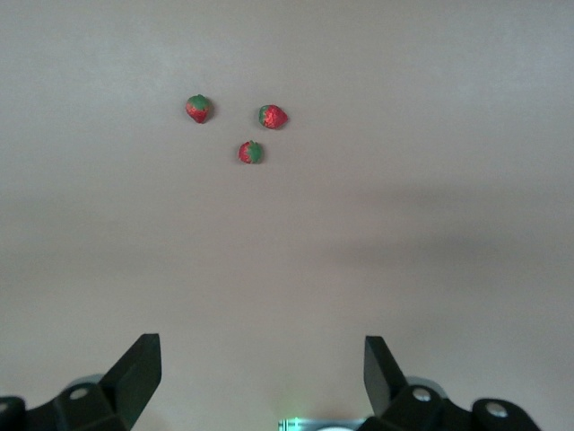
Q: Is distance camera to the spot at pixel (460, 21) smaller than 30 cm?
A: Nope.
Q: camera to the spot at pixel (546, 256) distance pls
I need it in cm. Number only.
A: 55.7
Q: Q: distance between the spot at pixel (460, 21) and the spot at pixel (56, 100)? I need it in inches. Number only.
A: 22.5
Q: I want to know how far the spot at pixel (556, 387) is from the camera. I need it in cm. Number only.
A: 63.4
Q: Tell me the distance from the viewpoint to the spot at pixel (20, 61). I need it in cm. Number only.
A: 47.6
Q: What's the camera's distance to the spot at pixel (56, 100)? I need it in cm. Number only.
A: 49.1
